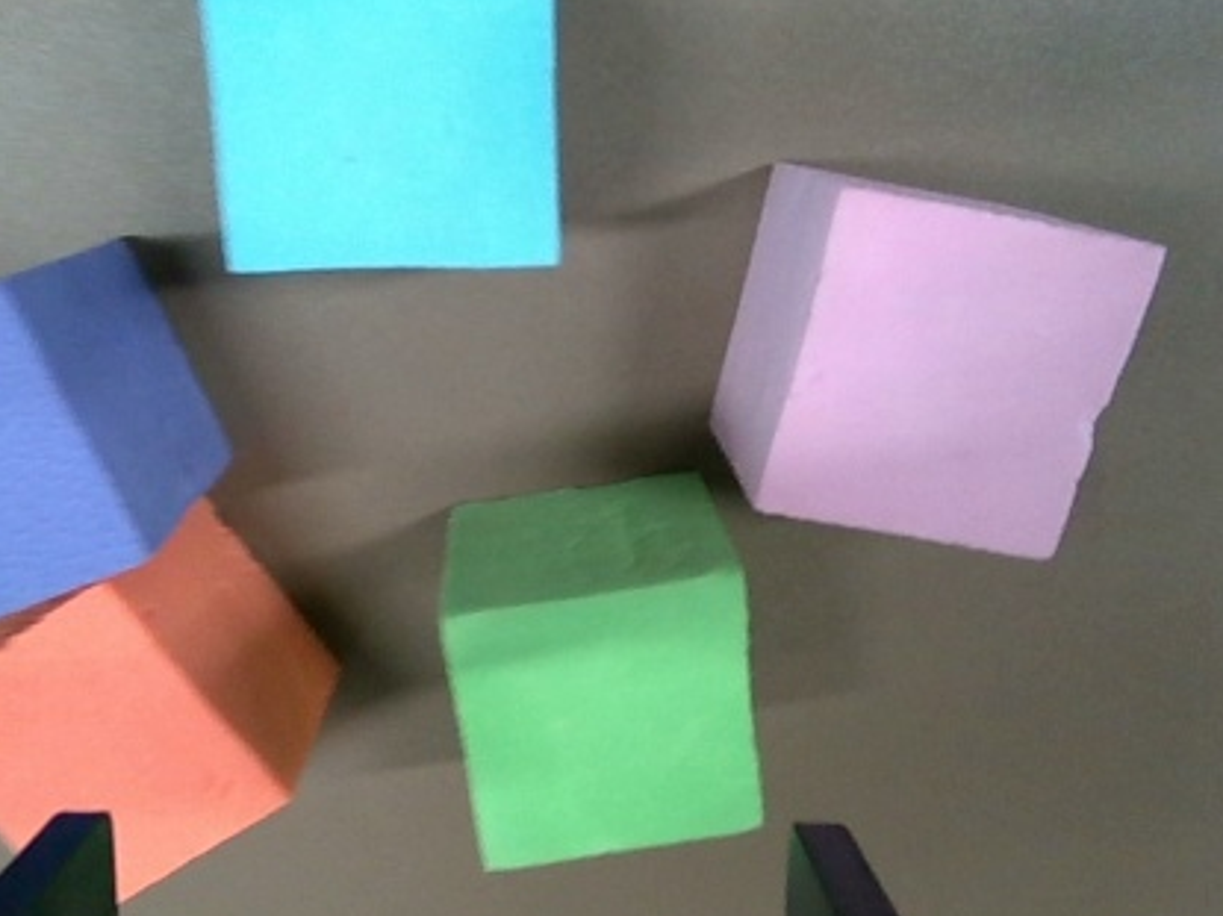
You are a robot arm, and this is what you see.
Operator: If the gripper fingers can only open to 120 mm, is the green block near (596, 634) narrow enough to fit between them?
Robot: yep
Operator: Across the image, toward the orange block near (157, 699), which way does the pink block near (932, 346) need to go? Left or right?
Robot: left
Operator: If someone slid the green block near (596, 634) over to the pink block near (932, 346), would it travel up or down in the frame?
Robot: up
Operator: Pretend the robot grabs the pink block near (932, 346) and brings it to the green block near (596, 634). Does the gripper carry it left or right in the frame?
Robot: left
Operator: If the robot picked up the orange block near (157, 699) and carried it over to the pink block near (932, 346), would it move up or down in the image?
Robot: up
